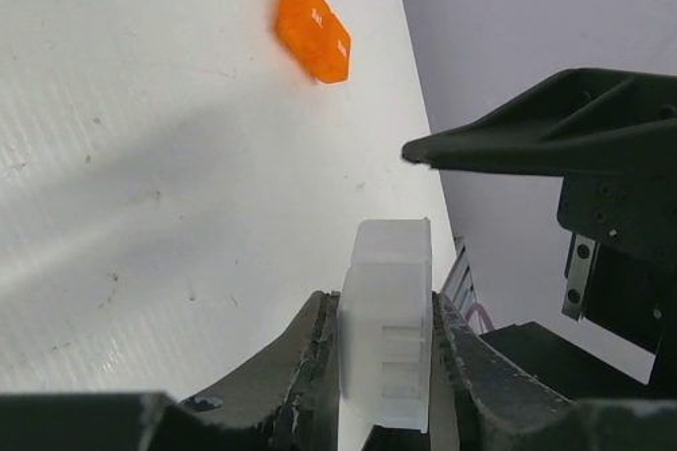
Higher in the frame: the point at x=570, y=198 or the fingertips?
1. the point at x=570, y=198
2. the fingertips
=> 1
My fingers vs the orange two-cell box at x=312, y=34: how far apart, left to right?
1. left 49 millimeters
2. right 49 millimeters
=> 1
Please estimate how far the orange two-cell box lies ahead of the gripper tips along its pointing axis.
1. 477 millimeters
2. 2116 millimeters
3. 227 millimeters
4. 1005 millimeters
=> 3
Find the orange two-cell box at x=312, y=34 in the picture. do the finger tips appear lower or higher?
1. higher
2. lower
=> 2
